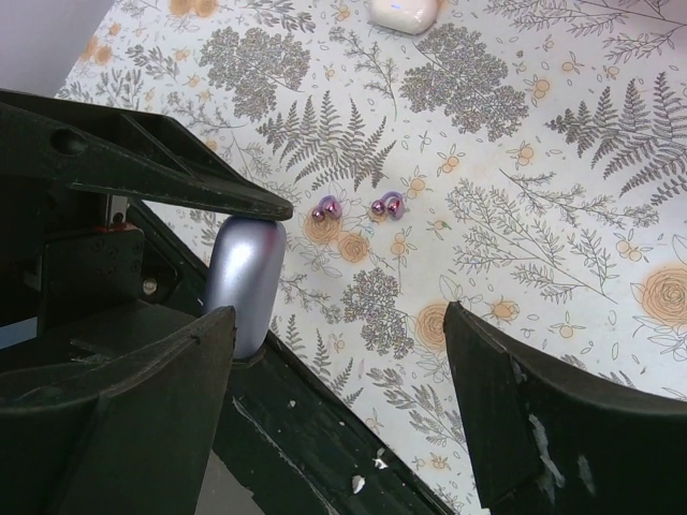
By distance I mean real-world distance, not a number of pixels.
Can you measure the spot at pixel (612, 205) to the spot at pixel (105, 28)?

65.6 cm

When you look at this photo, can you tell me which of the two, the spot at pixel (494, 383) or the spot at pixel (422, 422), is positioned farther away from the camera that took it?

The spot at pixel (422, 422)

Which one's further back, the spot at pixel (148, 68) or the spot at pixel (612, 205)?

The spot at pixel (148, 68)

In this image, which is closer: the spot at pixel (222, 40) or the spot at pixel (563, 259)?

The spot at pixel (563, 259)

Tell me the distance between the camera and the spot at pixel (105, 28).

57.6 cm

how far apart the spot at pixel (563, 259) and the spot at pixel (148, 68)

52.9 cm

